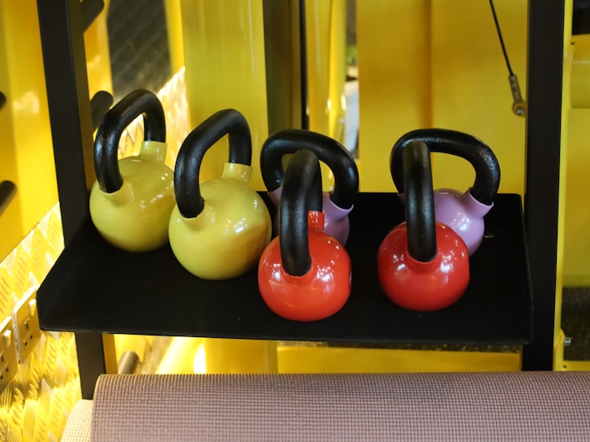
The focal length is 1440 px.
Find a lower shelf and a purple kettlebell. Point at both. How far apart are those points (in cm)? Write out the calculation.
Lower shelf: at (244, 313), depth ≈ 174.4 cm
Purple kettlebell: at (454, 200), depth ≈ 179.4 cm
Gap across the image ≈ 29.4 cm
Depth gap = 179.4 - 174.4 = 5.0 cm
Total distance = √(gap across the image² + depth gap²) = √(29.4² + 5.0²) = 29.8 cm
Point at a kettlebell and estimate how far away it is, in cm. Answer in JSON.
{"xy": [303, 250], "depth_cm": 164.7}
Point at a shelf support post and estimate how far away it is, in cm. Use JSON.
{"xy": [72, 132], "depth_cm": 181.4}
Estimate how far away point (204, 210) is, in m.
1.745
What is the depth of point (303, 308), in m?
1.693
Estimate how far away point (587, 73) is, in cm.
222.5
